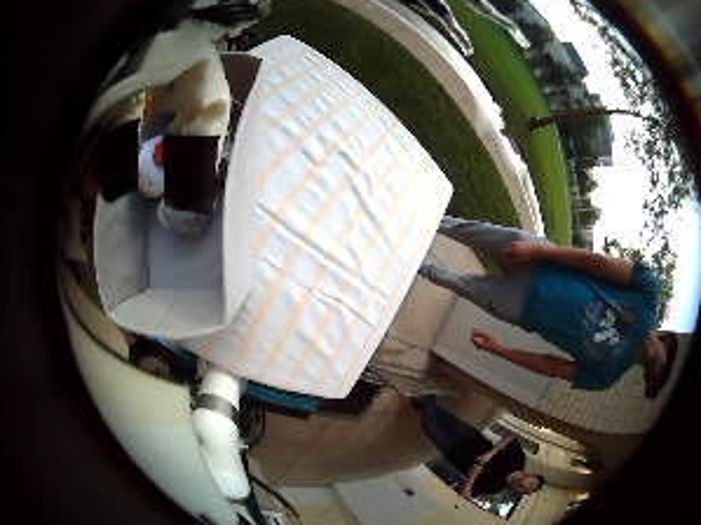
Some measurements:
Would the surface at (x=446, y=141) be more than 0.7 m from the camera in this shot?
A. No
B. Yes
B.
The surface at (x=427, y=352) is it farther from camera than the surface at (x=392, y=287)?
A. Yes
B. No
A.
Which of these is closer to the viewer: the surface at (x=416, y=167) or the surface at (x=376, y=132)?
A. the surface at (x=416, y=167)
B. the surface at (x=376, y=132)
B.
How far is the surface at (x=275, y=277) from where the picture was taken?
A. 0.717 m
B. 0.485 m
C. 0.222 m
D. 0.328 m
D.
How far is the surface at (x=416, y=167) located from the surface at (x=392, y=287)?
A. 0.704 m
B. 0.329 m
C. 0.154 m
B.
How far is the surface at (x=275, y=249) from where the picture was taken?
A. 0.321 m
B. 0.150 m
A.
